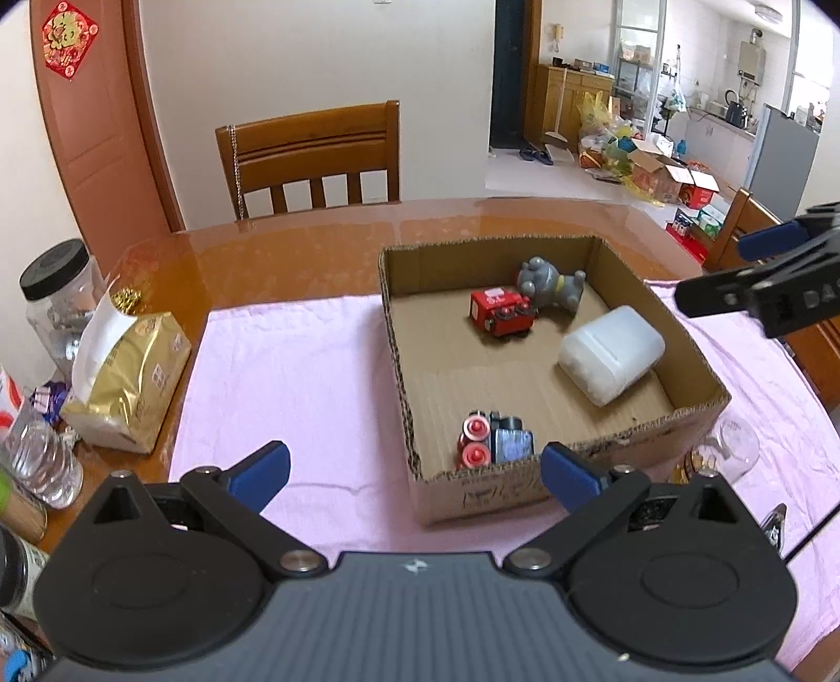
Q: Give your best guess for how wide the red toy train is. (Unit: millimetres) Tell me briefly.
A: Best guess: 64mm.
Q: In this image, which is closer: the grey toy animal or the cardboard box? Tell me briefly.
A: The cardboard box, by the look of it.
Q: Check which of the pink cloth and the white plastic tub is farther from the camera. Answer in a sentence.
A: The pink cloth is more distant.
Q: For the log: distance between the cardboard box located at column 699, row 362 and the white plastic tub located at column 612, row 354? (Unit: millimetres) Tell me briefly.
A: 82mm
